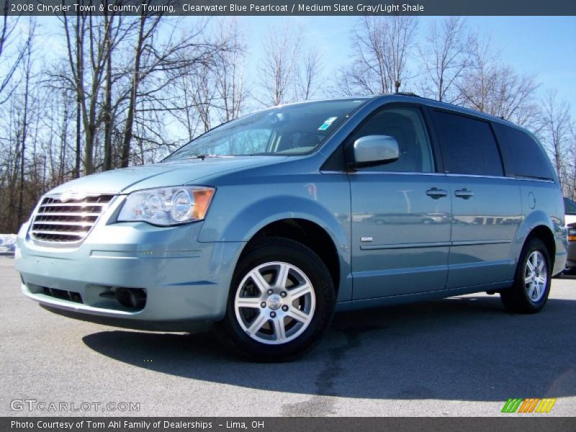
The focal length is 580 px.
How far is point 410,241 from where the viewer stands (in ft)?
14.6

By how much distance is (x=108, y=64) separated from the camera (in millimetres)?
19062

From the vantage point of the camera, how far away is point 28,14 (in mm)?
20047

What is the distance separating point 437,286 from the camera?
479 centimetres

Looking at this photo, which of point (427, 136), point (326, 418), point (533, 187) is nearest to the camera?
point (326, 418)

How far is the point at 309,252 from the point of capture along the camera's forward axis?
3.78 metres

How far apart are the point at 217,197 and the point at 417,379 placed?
1.58 meters

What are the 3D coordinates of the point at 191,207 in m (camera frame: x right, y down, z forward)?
(-0.56, -0.05, 3.37)

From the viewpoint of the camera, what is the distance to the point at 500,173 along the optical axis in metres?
5.67

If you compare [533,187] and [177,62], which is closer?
[533,187]

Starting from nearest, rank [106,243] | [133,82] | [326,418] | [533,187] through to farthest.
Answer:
[326,418] < [106,243] < [533,187] < [133,82]

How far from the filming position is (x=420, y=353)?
4.06 m

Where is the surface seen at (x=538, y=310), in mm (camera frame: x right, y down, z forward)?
(2608, 987, 6086)

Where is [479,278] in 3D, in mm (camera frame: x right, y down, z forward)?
(1719, 560, 5250)

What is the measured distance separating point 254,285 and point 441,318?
105 inches

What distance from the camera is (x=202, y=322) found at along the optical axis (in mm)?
3367

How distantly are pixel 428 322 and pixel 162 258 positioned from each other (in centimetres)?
298

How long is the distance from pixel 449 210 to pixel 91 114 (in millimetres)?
16660

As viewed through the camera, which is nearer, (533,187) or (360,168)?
(360,168)

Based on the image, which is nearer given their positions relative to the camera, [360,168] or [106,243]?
[106,243]

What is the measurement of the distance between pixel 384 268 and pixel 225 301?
1421 mm

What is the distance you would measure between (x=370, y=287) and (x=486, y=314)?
231cm

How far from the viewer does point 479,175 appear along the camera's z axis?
536 cm
